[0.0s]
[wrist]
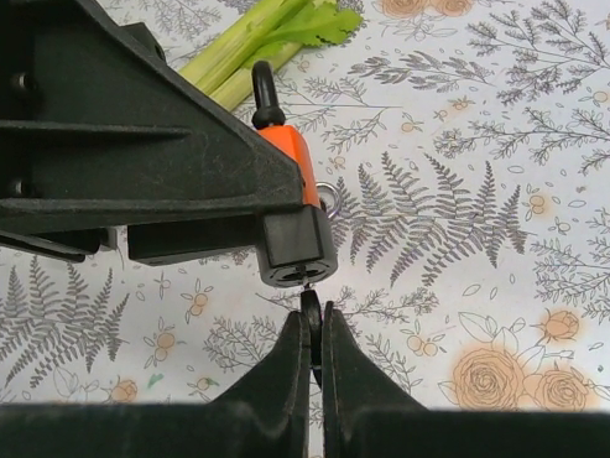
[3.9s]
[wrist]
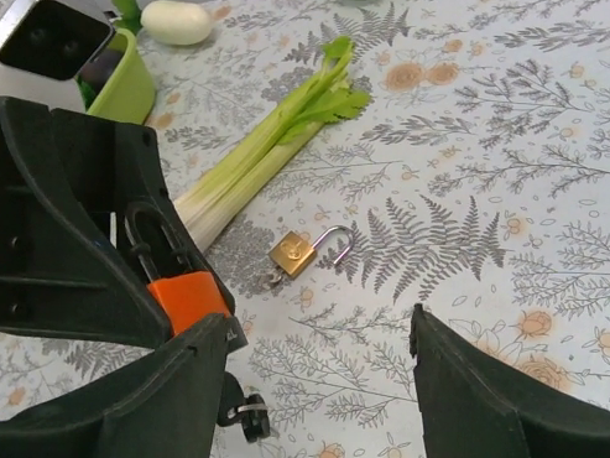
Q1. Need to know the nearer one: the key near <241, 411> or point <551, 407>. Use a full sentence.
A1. In the depth comparison of the key near <241, 411> and point <551, 407>, the closer one is point <551, 407>.

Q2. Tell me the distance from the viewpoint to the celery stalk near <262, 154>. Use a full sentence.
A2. Judging by eye, the celery stalk near <262, 154> is 49.5 cm from the camera.

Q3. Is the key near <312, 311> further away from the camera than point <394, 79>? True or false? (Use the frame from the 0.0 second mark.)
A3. false

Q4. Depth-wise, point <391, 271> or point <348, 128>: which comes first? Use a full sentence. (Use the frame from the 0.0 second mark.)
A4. Comparing how far point <391, 271> and point <348, 128> are from the camera, the nearer is point <391, 271>.

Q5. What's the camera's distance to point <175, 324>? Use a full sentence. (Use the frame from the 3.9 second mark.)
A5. Relative to the camera, point <175, 324> sits at a depth of 20.3 cm.

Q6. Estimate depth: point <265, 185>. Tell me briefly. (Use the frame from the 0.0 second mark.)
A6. Point <265, 185> is at a depth of 13.0 cm.

